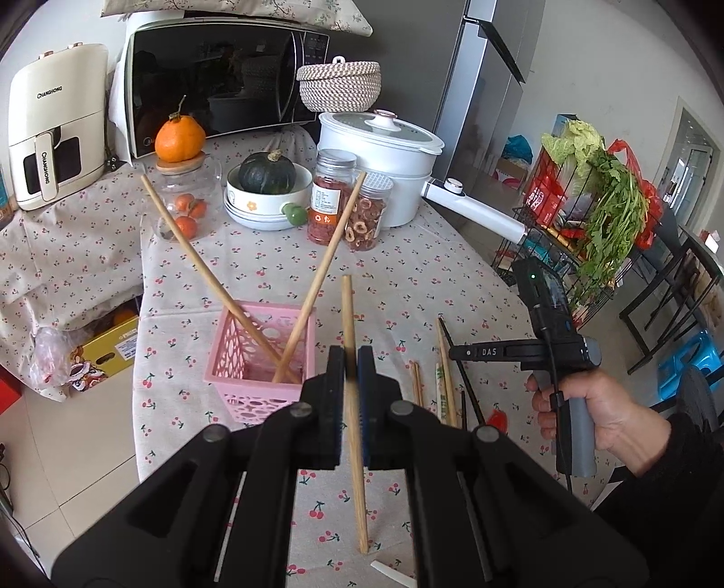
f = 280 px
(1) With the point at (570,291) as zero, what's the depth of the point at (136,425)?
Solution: roughly -26.1 centimetres
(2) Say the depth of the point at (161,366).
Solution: roughly 24.6 centimetres
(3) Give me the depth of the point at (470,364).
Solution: roughly 32.9 centimetres
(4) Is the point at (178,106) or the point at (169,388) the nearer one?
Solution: the point at (169,388)
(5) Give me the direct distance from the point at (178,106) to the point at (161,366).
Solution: roughly 43.5 centimetres
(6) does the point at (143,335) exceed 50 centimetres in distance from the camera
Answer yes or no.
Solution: no
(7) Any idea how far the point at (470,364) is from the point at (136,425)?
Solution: roughly 40.1 centimetres
